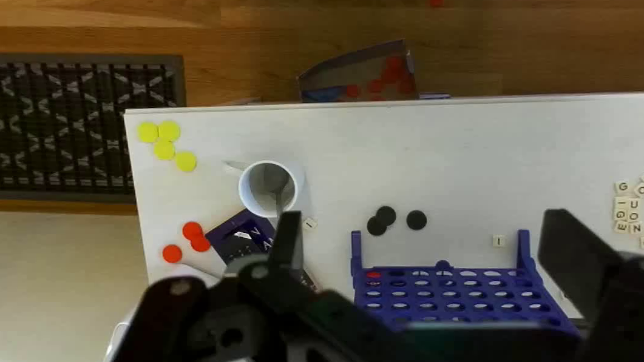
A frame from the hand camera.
At which pixel can you see a grid, and how far away, in inches?
(436, 301), 22 inches
Distance of the red disc @ (373, 275) from camera < 10 inches?
No.
Taking the surface at (619, 270) as the reference, how far behind it is the surface at (433, 65) in depth? A rough figure will do.
43 inches farther.
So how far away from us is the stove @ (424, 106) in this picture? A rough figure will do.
I don't see a stove.
Let me check the distance from the surface at (145, 327) to the surface at (113, 35). A rough figure will do.
55 inches or so.
